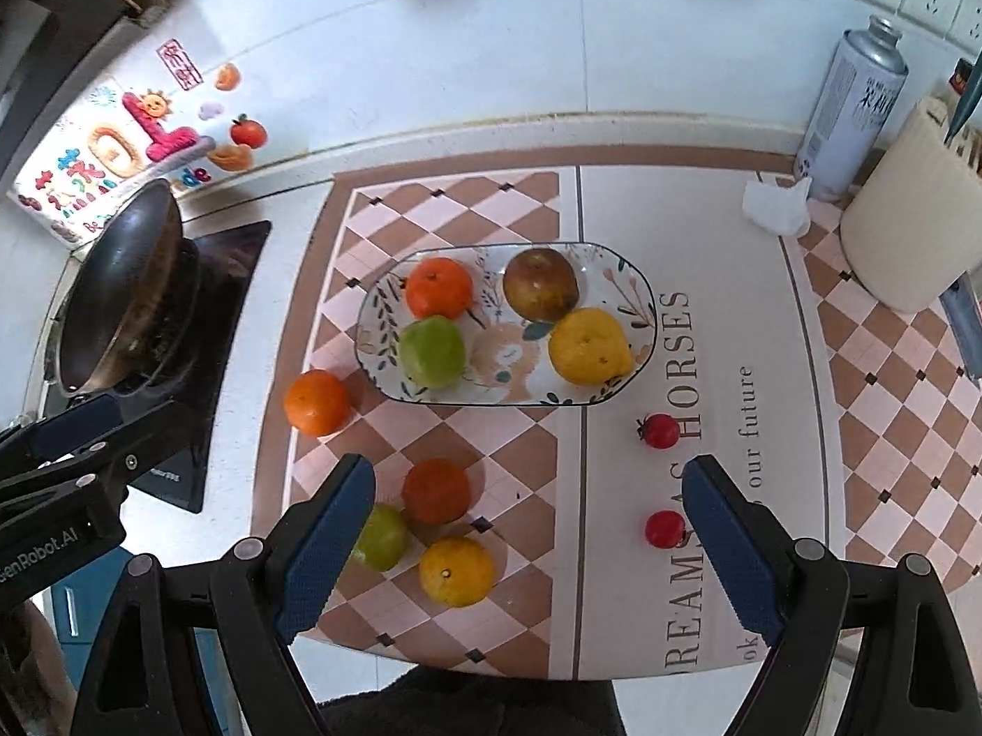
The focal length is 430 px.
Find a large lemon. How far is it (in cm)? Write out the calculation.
Location: (590, 351)
Opposite edges: (551, 359), (626, 334)
Size in the image = sqrt((626 - 551)^2 + (359 - 334)^2) = 79 px
Actual size ≈ 6.1 cm
Depth = focal length * actual size / size in the image = 430 * 6.1 / 79 = 33.2 cm
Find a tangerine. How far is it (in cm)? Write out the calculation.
Location: (438, 288)
Opposite edges: (405, 287), (472, 287)
Size in the image = 472 - 405 = 67 px
Actual size ≈ 6.1 cm
Depth = focal length * actual size / size in the image = 430 * 6.1 / 67 = 39.1 cm
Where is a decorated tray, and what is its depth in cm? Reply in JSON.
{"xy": [508, 367], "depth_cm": 38.1}
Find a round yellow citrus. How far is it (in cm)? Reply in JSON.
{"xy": [454, 568], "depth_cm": 27.4}
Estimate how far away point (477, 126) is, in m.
0.467
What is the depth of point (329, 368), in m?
0.413
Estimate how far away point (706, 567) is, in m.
0.298
